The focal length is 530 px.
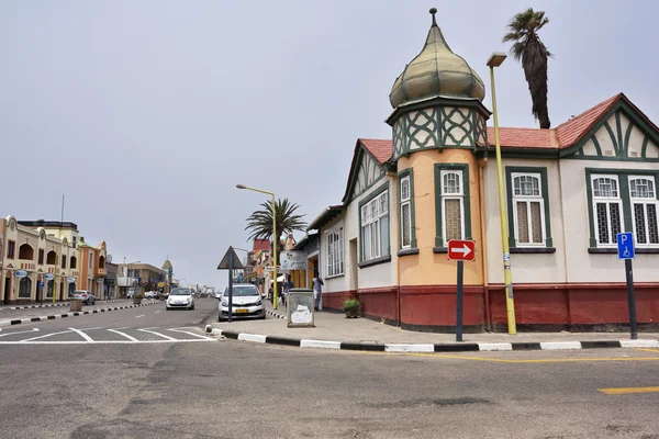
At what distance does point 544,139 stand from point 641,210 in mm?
3348

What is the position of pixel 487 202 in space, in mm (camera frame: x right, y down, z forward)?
(4306, -465, 14586)

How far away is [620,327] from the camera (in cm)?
1432

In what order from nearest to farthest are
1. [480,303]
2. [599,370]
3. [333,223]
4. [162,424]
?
1. [162,424]
2. [599,370]
3. [480,303]
4. [333,223]

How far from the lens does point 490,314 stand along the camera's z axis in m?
14.1

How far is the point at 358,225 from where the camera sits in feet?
66.0

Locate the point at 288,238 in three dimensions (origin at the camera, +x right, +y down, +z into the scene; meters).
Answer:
(-4.77, 2.23, 61.81)

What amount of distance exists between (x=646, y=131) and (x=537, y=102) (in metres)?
15.2

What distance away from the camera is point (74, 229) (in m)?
73.9

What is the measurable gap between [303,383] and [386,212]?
10.3 metres

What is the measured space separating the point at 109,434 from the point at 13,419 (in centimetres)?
126

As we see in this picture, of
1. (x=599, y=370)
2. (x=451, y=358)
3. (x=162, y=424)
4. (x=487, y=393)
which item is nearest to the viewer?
(x=162, y=424)

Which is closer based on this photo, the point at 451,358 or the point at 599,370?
the point at 599,370

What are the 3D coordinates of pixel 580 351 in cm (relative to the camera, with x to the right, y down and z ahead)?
(516, 272, 1097)

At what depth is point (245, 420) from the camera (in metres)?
5.25

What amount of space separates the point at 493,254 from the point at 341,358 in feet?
20.8

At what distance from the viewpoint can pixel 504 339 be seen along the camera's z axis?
40.4 ft

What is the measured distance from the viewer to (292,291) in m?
15.6

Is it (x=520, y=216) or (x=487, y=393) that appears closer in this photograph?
(x=487, y=393)

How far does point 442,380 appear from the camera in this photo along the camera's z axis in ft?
24.7

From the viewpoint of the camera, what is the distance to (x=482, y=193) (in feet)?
47.9

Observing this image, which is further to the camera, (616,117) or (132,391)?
(616,117)

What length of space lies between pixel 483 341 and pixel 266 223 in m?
41.6
